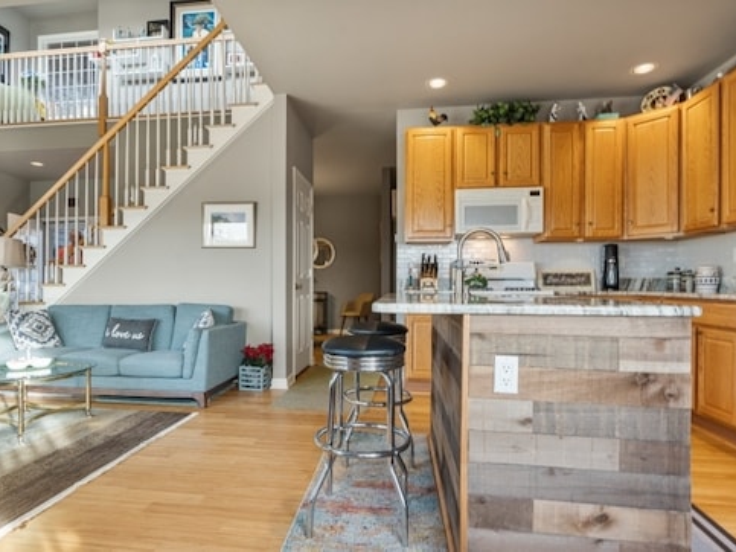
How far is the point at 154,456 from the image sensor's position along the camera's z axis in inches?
102

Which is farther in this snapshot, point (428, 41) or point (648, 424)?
point (428, 41)

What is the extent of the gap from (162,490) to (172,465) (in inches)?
11.8

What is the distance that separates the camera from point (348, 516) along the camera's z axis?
6.51 ft

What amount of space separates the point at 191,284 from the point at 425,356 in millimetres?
2435

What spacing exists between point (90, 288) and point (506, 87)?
14.9ft

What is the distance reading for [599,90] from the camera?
437cm

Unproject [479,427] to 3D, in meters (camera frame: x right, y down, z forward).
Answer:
(0.36, 0.50, 1.54)

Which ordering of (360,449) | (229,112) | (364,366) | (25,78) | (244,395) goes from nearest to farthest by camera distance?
(364,366), (360,449), (244,395), (229,112), (25,78)

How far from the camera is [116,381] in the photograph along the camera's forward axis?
12.1ft

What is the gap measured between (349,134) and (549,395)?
15.7 ft

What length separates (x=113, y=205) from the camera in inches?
187

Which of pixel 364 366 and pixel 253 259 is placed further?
pixel 253 259

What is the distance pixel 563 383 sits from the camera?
152 centimetres

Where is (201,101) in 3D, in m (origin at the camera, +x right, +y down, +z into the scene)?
(-1.80, -1.88, 4.84)

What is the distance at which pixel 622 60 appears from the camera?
147 inches

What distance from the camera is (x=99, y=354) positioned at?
3.74 m

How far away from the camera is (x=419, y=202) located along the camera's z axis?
175 inches

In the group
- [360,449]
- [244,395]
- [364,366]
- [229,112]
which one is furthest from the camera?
[229,112]

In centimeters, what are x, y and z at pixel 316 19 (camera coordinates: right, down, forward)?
(-35, -169, 301)

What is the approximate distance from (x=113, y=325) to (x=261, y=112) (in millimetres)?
2482

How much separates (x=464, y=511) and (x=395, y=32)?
297 cm
